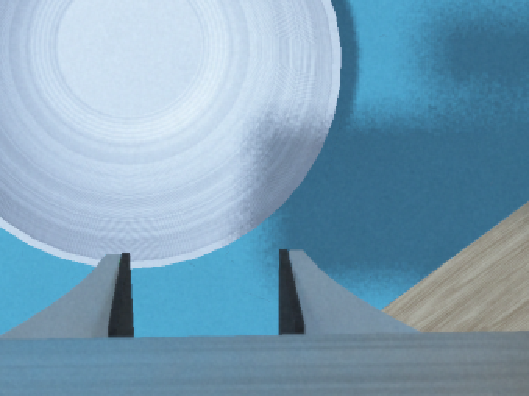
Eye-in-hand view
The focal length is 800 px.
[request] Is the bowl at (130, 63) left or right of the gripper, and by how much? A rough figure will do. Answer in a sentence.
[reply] The TCP must translate sideways to align with the bowl, by 0.03 m left.
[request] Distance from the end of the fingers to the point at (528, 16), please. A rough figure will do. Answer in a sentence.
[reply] The point at (528, 16) sits 0.29 m from the gripper's fingertips.
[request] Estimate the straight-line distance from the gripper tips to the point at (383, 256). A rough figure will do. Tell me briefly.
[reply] Distance from the fingertips to the point at (383, 256): 0.29 m.
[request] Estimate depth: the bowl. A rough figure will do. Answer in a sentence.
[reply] By my estimate, the bowl is 0.34 m from the camera.
